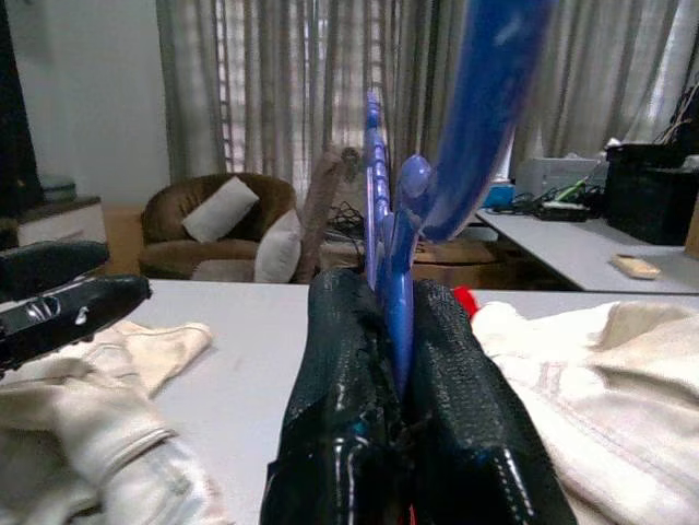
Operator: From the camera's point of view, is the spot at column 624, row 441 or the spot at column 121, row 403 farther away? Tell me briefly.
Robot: I think the spot at column 121, row 403.
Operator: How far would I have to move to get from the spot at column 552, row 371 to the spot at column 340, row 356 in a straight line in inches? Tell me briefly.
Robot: About 9.3 inches apart.
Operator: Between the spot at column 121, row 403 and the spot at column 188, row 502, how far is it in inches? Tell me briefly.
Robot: approx 3.6 inches
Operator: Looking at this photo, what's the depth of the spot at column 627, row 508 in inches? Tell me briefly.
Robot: Roughly 8.4 inches.
